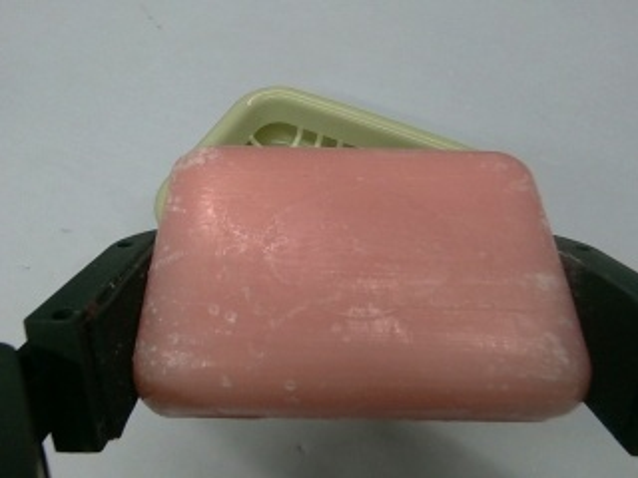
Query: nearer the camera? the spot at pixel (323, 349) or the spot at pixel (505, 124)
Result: spot at pixel (323, 349)
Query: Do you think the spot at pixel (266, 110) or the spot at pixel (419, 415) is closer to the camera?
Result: spot at pixel (419, 415)
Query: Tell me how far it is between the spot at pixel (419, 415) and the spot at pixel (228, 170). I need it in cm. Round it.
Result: 6
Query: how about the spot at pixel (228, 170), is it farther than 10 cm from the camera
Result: No
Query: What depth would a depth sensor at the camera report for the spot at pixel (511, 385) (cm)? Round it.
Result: 7
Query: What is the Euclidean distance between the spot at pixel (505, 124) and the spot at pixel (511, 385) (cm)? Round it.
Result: 17
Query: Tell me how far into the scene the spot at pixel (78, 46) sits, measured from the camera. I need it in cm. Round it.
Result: 27
